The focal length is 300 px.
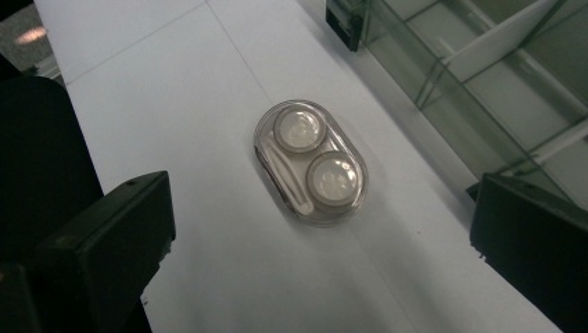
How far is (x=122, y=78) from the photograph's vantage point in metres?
0.190

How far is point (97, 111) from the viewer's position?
0.186 m

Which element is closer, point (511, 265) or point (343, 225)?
point (511, 265)

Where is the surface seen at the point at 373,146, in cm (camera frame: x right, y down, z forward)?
(4.1, -1.0, 15.5)

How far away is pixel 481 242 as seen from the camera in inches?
3.46

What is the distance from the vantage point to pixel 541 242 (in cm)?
6.9

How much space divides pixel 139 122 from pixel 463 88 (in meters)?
0.170

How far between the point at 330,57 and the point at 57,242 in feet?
0.507

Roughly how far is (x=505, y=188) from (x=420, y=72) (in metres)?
0.071

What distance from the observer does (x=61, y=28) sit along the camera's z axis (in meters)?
0.209

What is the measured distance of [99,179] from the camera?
0.173 meters

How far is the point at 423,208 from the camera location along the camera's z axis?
0.471ft

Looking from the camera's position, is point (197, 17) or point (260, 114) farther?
point (197, 17)

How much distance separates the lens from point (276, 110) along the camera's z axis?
5.86 inches

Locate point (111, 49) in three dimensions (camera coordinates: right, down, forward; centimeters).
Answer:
(-12.0, -7.7, 19.8)

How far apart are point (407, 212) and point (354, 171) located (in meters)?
0.035

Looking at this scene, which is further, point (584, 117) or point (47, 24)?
point (47, 24)

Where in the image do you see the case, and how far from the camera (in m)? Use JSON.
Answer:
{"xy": [309, 163], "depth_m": 0.139}
